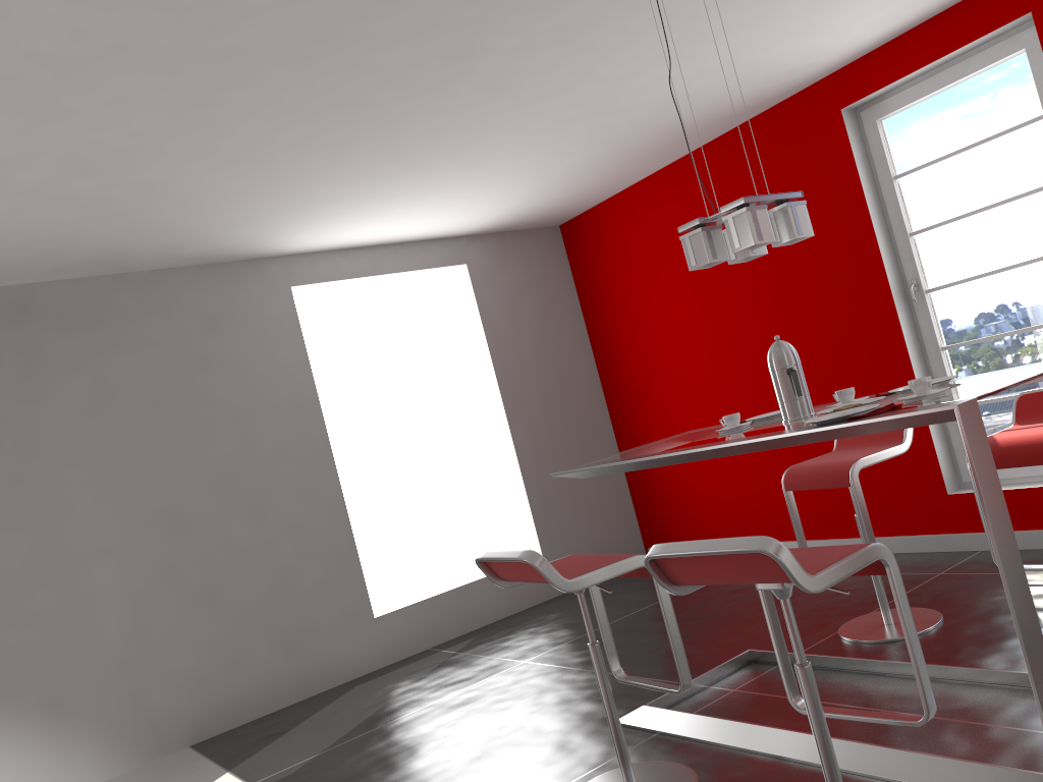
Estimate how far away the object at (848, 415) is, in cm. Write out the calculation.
Edges: (809, 420), (881, 407)
True size ≈ 20.8 cm
Size in the image = sqrt((881 - 809)^2 + (420 - 407)^2) = 73 px
Focal length ≈ 900 px
Distance = focal length * true size / size in the image = 900 * 20.8 / 73 = 256.4 cm
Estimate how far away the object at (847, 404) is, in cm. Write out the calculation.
Edges: (826, 406), (873, 399)
True size ≈ 15.9 cm
Size in the image = sqrt((873 - 826)^2 + (406 - 399)^2) = 48 px
Distance = focal length * true size / size in the image = 900 * 15.9 / 48 = 298.1 cm
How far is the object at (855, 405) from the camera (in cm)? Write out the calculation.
Edges: (819, 410), (885, 399)
True size ≈ 20.7 cm
Size in the image = sqrt((885 - 819)^2 + (410 - 399)^2) = 67 px
Distance = focal length * true size / size in the image = 900 * 20.7 / 67 = 278.1 cm
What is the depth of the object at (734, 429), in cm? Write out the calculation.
Edges: (718, 434), (751, 424)
True size ≈ 12.6 cm
Size in the image = sqrt((751 - 718)^2 + (434 - 424)^2) = 34 px
Distance = focal length * true size / size in the image = 900 * 12.6 / 34 = 333.5 cm
